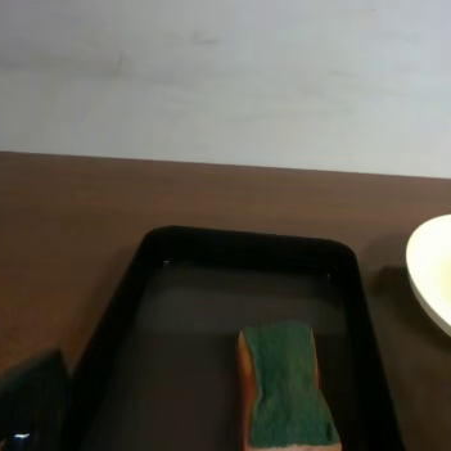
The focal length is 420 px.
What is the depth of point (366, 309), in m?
0.326
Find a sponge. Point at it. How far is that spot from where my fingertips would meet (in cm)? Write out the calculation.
Where the fingertips would meet: pixel (273, 368), depth ≈ 9.5 cm
Sponge: pixel (285, 413), depth ≈ 24.3 cm
Forward = object depth - fingertip depth = 24.3 - 9.5 = 14.8 cm
Right of the fingertips ≈ 0.6 cm
Down from the fingertips ≈ 7.8 cm
Total distance = √(forward² + right² + down²) = √(14.8² + 0.6² + 7.8²) = 16.7 cm
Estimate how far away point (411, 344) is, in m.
0.339
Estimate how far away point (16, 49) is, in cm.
53.2
